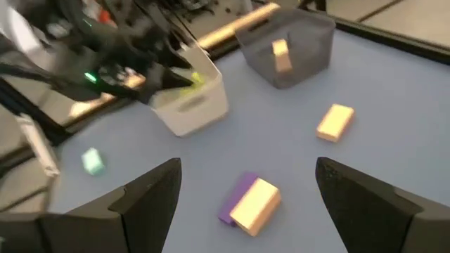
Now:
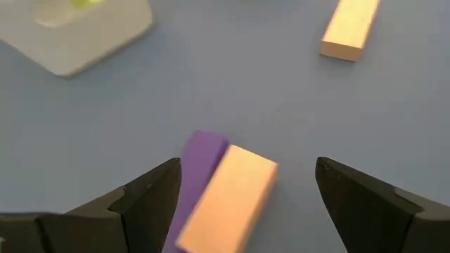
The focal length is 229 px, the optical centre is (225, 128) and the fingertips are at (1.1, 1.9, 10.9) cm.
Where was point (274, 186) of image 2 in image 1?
[278, 203]
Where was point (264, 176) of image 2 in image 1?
[271, 193]
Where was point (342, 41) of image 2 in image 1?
[326, 131]
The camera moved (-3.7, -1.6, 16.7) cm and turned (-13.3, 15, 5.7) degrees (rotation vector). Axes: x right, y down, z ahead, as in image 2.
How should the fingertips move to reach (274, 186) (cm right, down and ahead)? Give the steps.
Match in image 1: (278, 203)
Lens distortion: small
With the camera's turn undone = (278, 203) rotated by (13.3, -15, -5.7) degrees = (220, 144)
Shift in x = 220 - 274 = -54 px
Pixels from centre = 220 - 225 = -5 px
Depth = (focal length · move right - pixels from centre · move ahead) / shift = (229 · (-3.7) - (-5) · 16.7) / (-54) = (-847.3 - (-83.5)) / (-54) = -763.8 / (-54) = 14.1 cm
Right of the camera = (x - centre x) · depth / focal length = (274 - 225) · 14.1 / 229 = 3.0 cm
Down from the camera = (y - centre y) · depth / focal length = (186 - 128) · 14.1 / 229 = 3.6 cm
From the fingertips = (right, down, depth) - fingertips = (3.0, 3.6, 14.1) - (1.1, 1.9, 10.9) = (1.9, 1.7, 3.2) cm
If I closed now, would that point be between the fingertips? no
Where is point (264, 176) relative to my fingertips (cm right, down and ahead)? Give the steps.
Match in image 1: (271, 193)
Lens distortion: small
With the camera's turn undone = (271, 193) rotated by (13.3, -15, -5.7) degrees = (213, 136)
Shift in x = 213 - 264 = -51 px
Pixels from centre = 213 - 225 = -12 px
Depth = (focal length · move right - pixels from centre · move ahead) / shift = (229 · (-3.7) - (-12) · 16.7) / (-51) = (-847.3 - (-200.4)) / (-51) = -646.9 / (-51) = 12.7 cm
Right of the camera = (x - centre x) · depth / focal length = (264 - 225) · 12.7 / 229 = 2.2 cm
Down from the camera = (y - centre y) · depth / focal length = (176 - 128) · 12.7 / 229 = 2.7 cm
From the fingertips = (right, down, depth) - fingertips = (2.2, 2.7, 12.7) - (1.1, 1.9, 10.9) = (1.1, 0.8, 1.8) cm
If I closed now, would that point be between the fingertips? maybe
